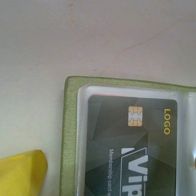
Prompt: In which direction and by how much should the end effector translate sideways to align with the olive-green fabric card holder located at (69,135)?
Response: 2.6 cm left

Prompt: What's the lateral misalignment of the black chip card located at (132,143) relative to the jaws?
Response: 0.7 cm right

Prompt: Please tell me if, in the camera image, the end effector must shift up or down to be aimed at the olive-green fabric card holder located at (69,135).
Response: up

